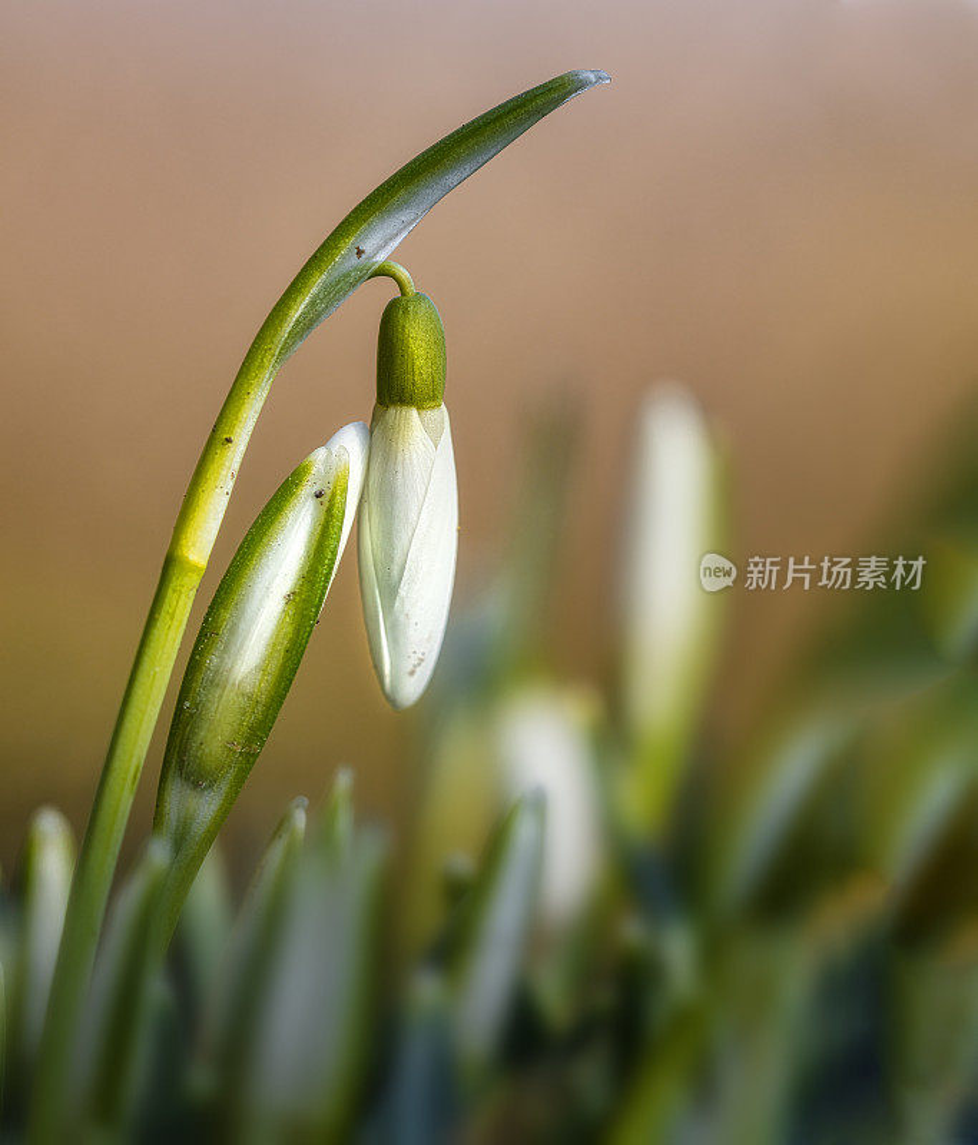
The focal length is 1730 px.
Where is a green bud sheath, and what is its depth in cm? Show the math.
Pixel: (254, 646)
Edges: (172, 921), (348, 427)
Span in pixels = sqrt((348 - 172)**2 + (921 - 427)**2) = 524 px
Physical span ~ 3.6 cm
Distance from the camera = focal length * physical span / span in pixels = 1730 * 3.6 / 524 = 11.9 cm
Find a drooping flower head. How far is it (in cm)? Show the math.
Pixel: (408, 503)
Edges: (403, 706), (414, 294)
Span in pixels = sqrt((414 - 403)**2 + (706 - 294)**2) = 412 px
Physical span ~ 2.9 cm
Distance from the camera = focal length * physical span / span in pixels = 1730 * 2.9 / 412 = 12.2 cm
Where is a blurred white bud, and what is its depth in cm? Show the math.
Pixel: (669, 588)
Edges: (656, 825), (678, 387)
Span in pixels = sqrt((678 - 656)**2 + (825 - 387)**2) = 439 px
Physical span ~ 3.3 cm
Distance from the camera = focal length * physical span / span in pixels = 1730 * 3.3 / 439 = 13.0 cm
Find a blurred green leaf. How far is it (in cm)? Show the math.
Pixel: (248, 965)
Edges: (219, 1114), (297, 799)
Span in pixels = sqrt((297 - 219)**2 + (1114 - 799)**2) = 325 px
Physical span ~ 2.4 cm
Distance from the camera = focal length * physical span / span in pixels = 1730 * 2.4 / 325 = 12.8 cm
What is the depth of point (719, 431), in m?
0.129
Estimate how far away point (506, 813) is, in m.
0.129
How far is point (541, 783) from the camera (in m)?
0.129
